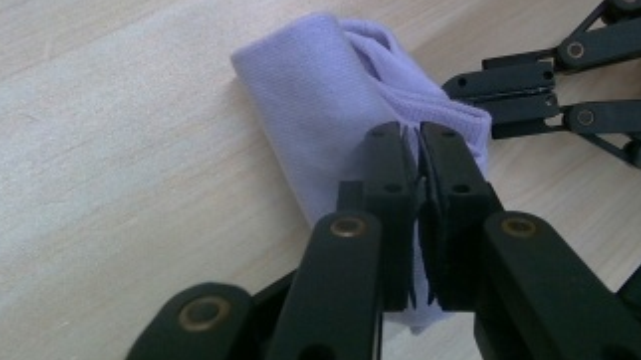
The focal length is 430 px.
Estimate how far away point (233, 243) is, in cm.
13.8
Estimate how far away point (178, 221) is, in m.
0.132
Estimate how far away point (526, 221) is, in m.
0.072
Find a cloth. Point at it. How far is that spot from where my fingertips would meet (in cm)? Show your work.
Where the fingertips would meet: pixel (405, 160), depth: about 11.4 cm
Cloth: pixel (315, 80), depth: about 9.7 cm
Ahead = object depth - fingertip depth = 9.7 - 11.4 = -1.7 cm
Right of the fingertips: about -2.1 cm
Down from the fingertips: about -1.9 cm
Total distance = sqrt(ahead^2 + right^2 + down^2) = sqrt((-1.7)^2 + (-2.1)^2 + (-1.9)^2) = 3.3 cm
